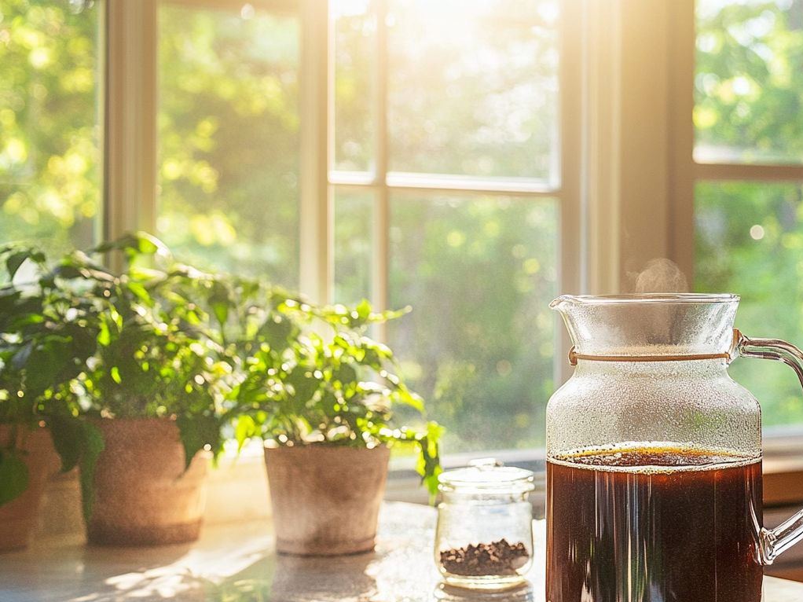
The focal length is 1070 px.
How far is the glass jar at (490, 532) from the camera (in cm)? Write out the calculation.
Opposite edges: (483, 458), (483, 590)
True size ~ 13.9 cm
Size in the image = 590 - 458 = 132 px
Depth = focal length * true size / size in the image = 1070 * 13.9 / 132 = 112.7 cm
